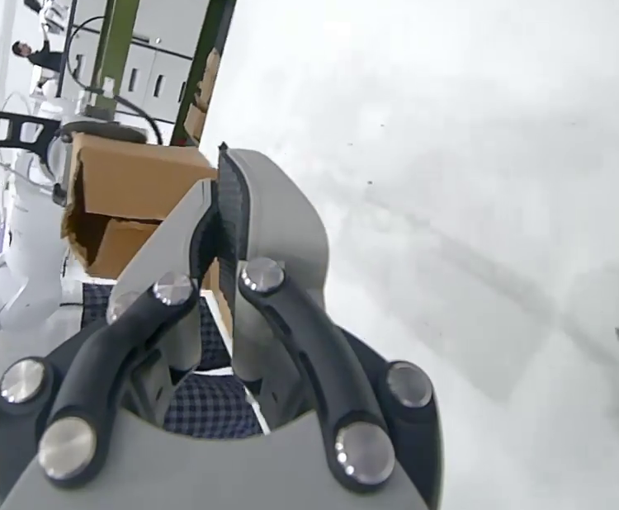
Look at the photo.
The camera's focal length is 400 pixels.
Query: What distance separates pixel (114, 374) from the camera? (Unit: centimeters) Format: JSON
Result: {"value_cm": 7.0}
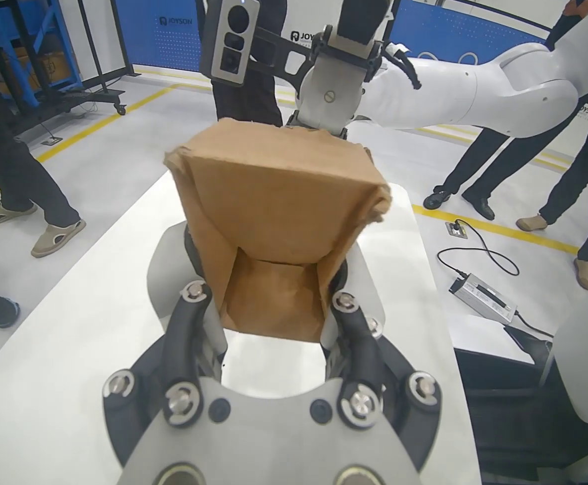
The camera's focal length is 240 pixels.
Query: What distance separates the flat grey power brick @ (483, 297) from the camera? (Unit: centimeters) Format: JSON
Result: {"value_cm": 115.5}
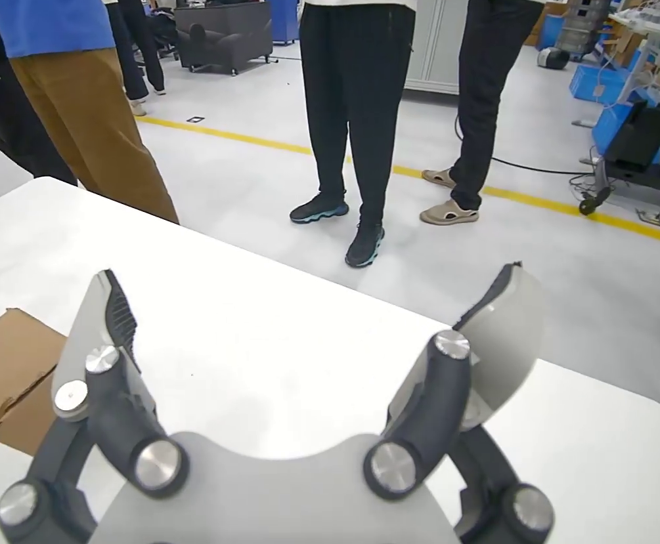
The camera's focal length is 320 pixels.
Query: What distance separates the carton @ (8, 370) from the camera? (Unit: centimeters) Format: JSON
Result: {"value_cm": 20.1}
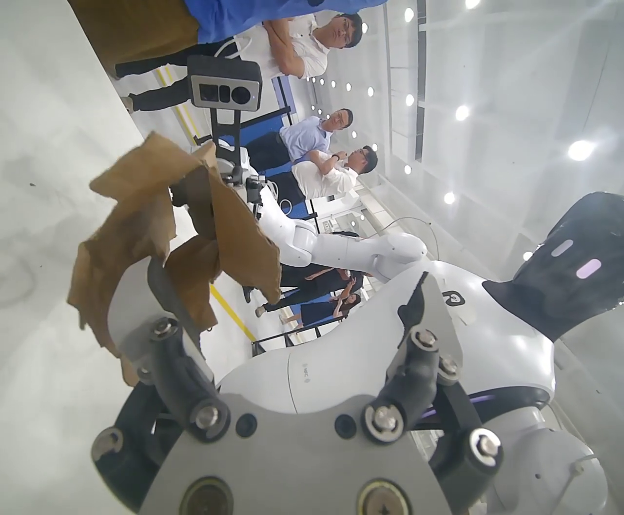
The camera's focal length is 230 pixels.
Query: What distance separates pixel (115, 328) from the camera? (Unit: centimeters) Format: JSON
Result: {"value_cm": 7.6}
